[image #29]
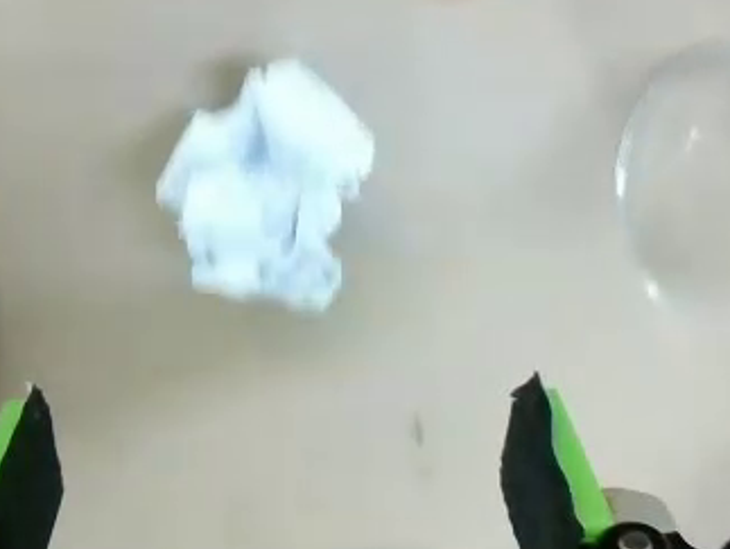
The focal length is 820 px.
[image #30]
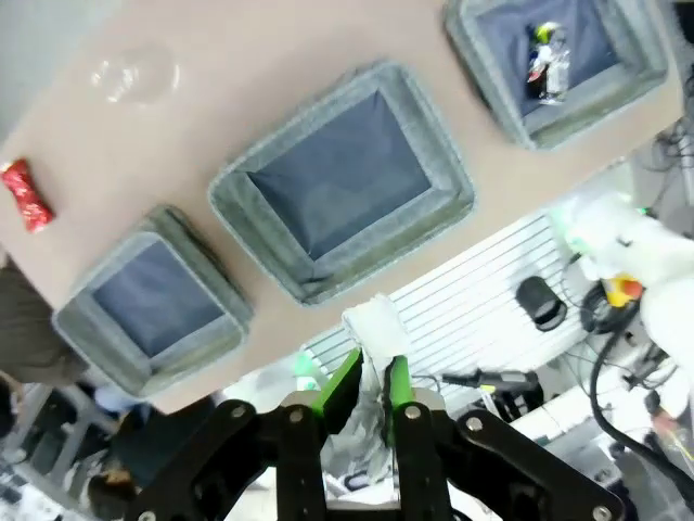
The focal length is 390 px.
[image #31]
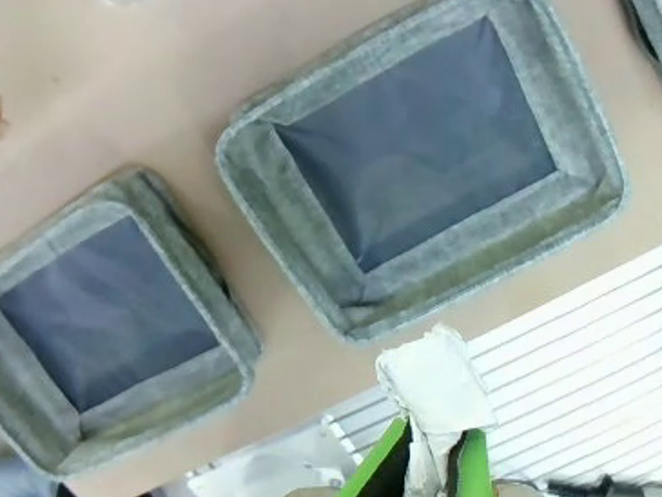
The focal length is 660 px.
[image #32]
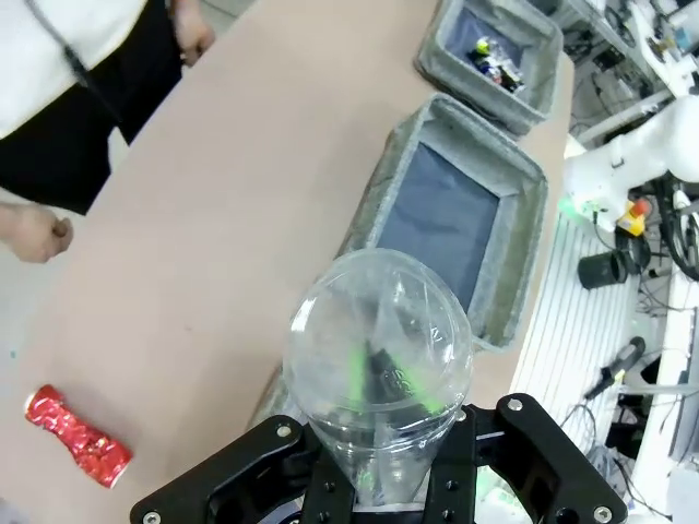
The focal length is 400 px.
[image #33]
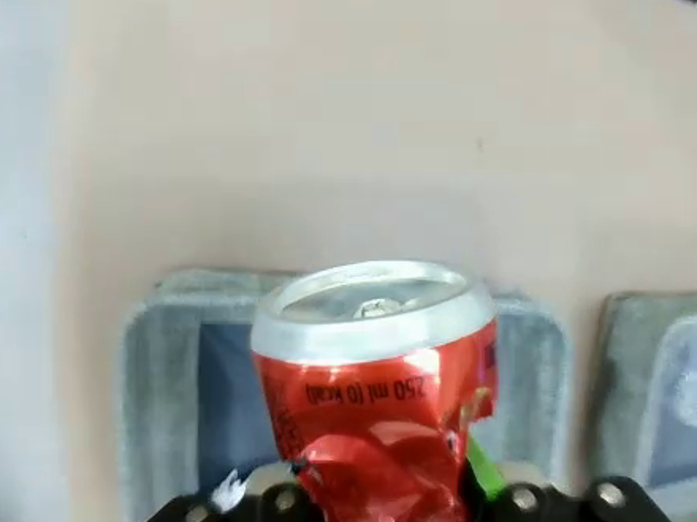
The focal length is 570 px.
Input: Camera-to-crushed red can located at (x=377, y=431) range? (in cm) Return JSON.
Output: {"value_cm": 11}
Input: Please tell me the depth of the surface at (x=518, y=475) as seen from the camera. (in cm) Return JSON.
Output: {"value_cm": 11}
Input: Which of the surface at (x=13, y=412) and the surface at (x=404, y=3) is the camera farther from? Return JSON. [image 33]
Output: {"value": "surface at (x=13, y=412)"}
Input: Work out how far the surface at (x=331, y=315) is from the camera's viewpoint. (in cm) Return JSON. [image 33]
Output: {"value_cm": 11}
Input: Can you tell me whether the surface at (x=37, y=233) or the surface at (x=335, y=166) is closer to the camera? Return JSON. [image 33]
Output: {"value": "surface at (x=335, y=166)"}
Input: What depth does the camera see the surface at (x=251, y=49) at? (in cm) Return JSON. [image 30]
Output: {"value_cm": 44}
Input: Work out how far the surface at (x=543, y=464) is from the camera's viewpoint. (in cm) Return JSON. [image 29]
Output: {"value_cm": 13}
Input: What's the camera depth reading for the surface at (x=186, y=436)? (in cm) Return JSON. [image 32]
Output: {"value_cm": 38}
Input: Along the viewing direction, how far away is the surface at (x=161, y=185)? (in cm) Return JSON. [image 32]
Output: {"value_cm": 41}
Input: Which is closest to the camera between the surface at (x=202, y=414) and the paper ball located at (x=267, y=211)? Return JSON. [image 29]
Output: {"value": "paper ball located at (x=267, y=211)"}
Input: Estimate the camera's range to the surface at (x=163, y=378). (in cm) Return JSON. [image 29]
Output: {"value_cm": 22}
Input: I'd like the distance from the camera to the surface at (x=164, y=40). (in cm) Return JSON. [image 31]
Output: {"value_cm": 55}
